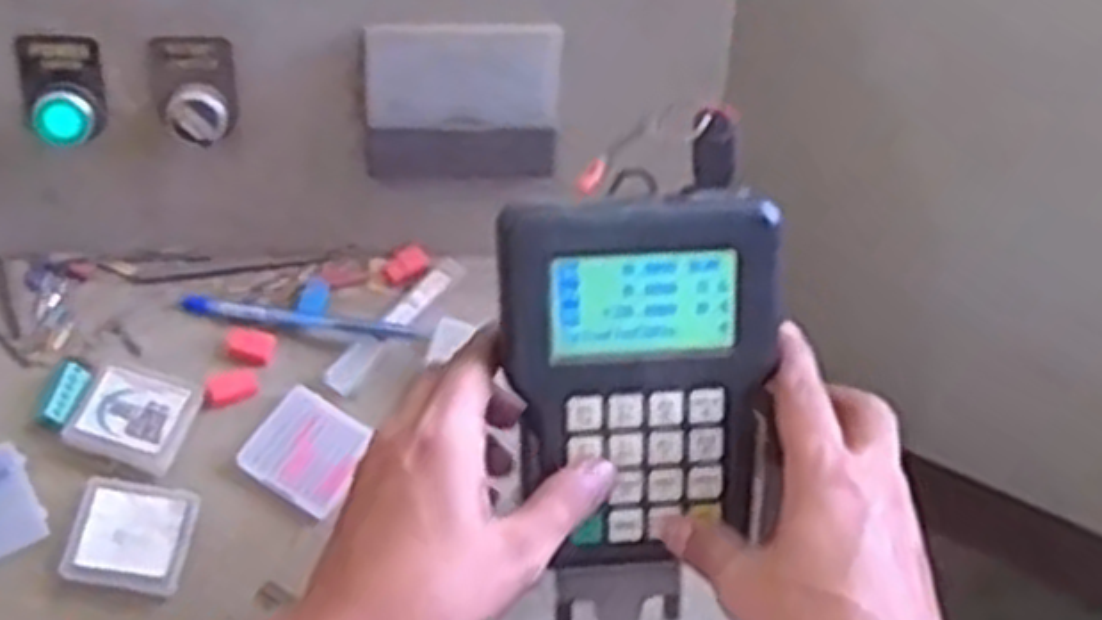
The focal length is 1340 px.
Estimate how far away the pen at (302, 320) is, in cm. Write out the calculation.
Edges: (177, 303), (424, 337)
Real size across the view ≈ 13.2 cm
Apparent size = √((424 - 177)² + (337 - 303)²) = 249 px
Depth = focal length · real size / apparent size = 1340 · 13.2 / 249 = 71.0 cm
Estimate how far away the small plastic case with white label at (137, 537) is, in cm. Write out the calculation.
Edges: (72, 525), (189, 547)
Real size across the view ≈ 5.7 cm
Apparent size = √((189 - 72)² + (547 - 525)²) = 119 px
Depth = focal length · real size / apparent size = 1340 · 5.7 / 119 = 64.2 cm
